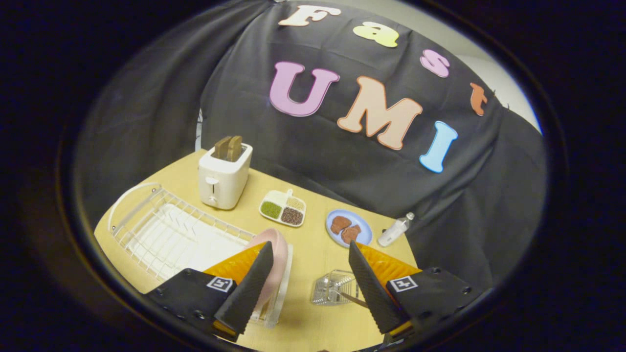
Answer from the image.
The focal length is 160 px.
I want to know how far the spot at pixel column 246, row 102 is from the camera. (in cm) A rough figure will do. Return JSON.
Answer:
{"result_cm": 63}
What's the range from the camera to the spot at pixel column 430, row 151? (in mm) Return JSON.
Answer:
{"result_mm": 655}
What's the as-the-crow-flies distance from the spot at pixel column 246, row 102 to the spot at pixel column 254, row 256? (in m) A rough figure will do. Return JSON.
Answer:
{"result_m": 0.78}
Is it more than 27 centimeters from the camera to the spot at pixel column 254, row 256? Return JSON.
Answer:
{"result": false}
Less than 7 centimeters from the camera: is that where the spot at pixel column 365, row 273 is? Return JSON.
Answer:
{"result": false}
